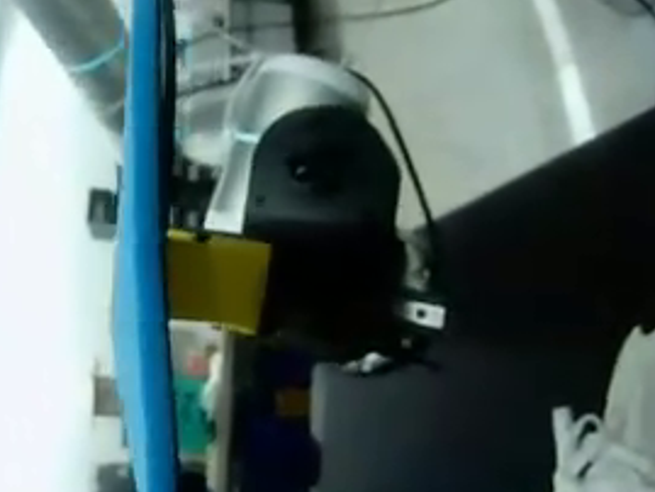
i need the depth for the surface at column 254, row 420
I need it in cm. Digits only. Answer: 267.9
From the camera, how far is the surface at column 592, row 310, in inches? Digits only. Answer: 14.8
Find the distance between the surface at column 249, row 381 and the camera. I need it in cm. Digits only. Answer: 273.4
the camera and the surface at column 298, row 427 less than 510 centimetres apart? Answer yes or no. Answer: Yes.
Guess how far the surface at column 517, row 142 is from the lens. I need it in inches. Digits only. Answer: 64.6
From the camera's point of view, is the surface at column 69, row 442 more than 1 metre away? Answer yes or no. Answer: Yes.
